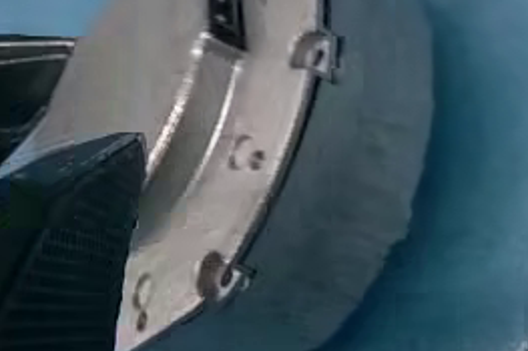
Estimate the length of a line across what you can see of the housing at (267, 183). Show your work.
True size ~ 7.8 cm
Endpoints: (76, 47), (381, 265)
Size in pixels = sqrt((381 - 76)**2 + (265 - 47)**2) = 375 px
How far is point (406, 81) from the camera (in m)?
0.150
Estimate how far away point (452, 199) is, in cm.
16.5
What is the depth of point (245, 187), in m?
0.133
